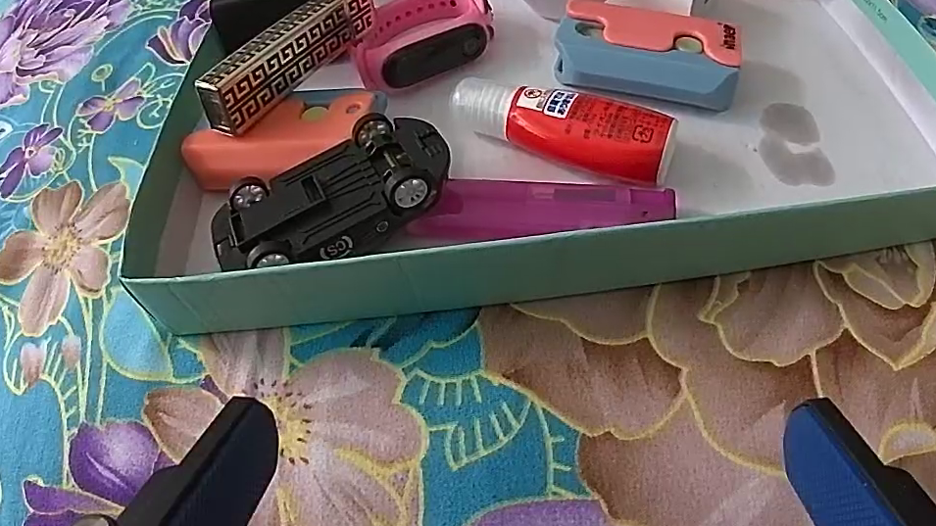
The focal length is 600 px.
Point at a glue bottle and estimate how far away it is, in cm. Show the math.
Position in the image: (579, 128)
Edge pixels: (552, 160), (570, 90)
Size in the image = √((570 - 552)² + (160 - 90)²) = 72 px
Physical size ≈ 2.4 cm
Distance = focal length × physical size / size in the image = 600 × 2.4 / 72 = 20.0 cm
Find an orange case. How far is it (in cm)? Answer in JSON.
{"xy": [275, 143], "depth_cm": 18.3}
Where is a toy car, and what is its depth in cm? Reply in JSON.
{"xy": [331, 192], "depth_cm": 16.5}
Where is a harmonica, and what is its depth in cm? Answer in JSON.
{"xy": [287, 55], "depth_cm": 19.1}
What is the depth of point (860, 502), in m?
0.074
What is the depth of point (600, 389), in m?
0.152
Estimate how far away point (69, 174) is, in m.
0.211
